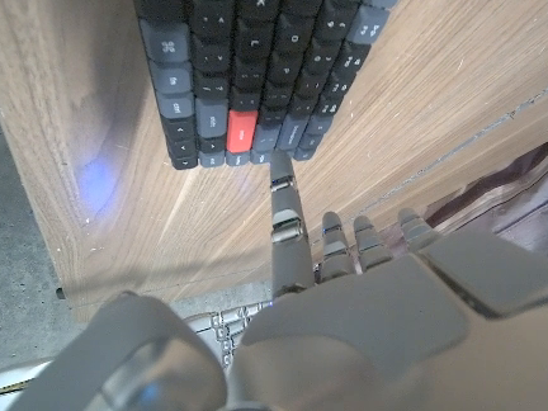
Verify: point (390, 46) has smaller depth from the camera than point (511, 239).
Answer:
yep
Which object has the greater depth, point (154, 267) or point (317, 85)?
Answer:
point (154, 267)
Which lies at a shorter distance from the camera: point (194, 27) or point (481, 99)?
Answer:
point (194, 27)
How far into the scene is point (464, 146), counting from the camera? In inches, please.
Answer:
15.2 inches
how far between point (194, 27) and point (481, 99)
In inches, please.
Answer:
11.6 inches
